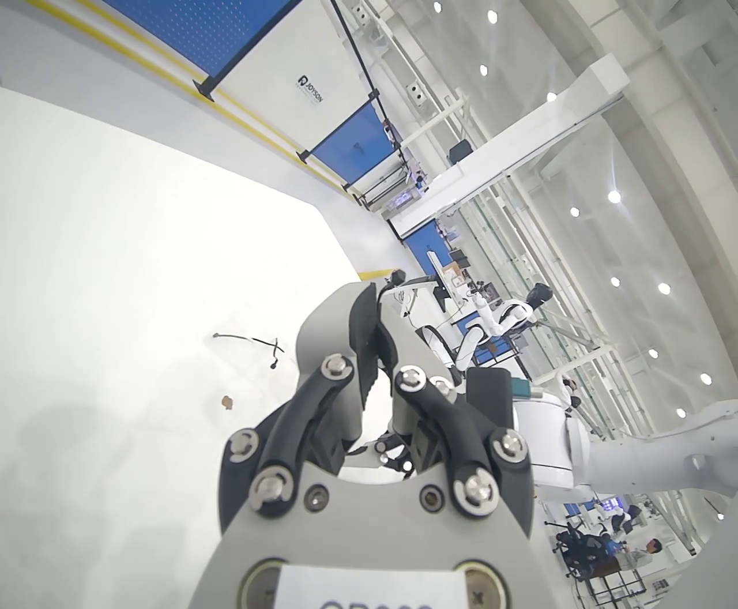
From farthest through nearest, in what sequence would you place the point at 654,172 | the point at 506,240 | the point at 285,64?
the point at 506,240 → the point at 654,172 → the point at 285,64

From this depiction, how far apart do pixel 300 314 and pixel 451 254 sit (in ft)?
15.328

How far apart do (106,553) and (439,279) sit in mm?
2420

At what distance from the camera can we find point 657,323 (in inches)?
166.93

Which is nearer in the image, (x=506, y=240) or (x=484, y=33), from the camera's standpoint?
(x=484, y=33)

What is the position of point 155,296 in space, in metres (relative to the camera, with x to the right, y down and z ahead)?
(-0.206, -0.008, 0.249)

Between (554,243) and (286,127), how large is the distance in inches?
190.03

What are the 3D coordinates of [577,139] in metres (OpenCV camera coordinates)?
(3.004, -2.471, 3.924)

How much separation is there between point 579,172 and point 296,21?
14.539 ft

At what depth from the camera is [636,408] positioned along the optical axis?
4.746 metres

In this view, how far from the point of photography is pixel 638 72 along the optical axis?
8.791ft

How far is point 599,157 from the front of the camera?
3750mm

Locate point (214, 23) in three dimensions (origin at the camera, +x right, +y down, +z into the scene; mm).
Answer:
(-1027, -1784, 1597)

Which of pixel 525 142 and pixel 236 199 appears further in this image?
pixel 525 142

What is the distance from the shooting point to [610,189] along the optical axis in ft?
12.674

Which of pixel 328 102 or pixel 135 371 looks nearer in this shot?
pixel 135 371

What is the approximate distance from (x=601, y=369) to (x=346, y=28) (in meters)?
6.399

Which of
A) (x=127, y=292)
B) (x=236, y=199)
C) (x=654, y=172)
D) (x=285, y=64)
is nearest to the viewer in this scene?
(x=127, y=292)

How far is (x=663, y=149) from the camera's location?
278.3 cm

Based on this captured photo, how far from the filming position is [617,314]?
4.886 meters

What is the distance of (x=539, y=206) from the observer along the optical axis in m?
5.079

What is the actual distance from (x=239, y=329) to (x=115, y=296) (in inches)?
4.83

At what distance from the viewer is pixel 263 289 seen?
399 millimetres
